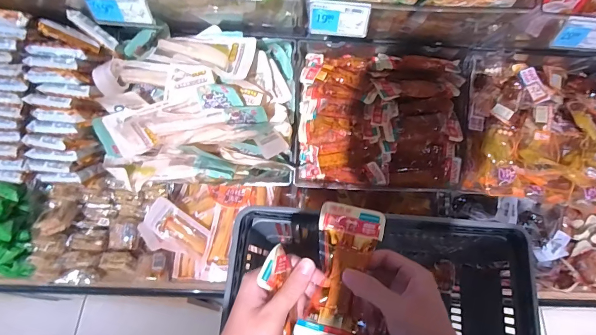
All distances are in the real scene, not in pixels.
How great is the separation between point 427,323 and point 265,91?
1.465 ft

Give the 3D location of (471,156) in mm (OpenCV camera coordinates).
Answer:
(314, -19, 608)

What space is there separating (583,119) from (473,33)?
0.259m

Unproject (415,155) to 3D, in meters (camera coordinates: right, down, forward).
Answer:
(0.212, -0.020, 0.615)

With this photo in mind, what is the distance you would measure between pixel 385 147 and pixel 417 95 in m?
0.104

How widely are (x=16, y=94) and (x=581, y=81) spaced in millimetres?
950

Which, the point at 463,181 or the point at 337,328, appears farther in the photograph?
the point at 463,181

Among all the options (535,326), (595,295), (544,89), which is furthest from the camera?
(595,295)

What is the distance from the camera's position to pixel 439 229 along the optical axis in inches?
22.46

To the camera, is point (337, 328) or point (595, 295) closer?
point (337, 328)

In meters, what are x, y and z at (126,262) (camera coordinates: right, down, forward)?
(-0.367, 0.208, 0.783)

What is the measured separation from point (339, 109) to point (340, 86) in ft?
0.139

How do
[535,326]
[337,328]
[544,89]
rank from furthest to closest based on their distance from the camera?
1. [544,89]
2. [535,326]
3. [337,328]

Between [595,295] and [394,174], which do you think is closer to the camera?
[394,174]

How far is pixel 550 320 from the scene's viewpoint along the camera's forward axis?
4.346ft

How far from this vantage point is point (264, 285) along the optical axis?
352 millimetres

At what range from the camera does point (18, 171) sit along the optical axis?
0.596 m

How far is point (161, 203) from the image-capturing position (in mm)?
768

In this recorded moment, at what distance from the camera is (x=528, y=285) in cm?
52.1

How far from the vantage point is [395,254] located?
0.360m

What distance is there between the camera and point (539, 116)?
579 mm

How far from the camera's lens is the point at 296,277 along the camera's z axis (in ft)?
1.118

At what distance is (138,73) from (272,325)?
46.9cm
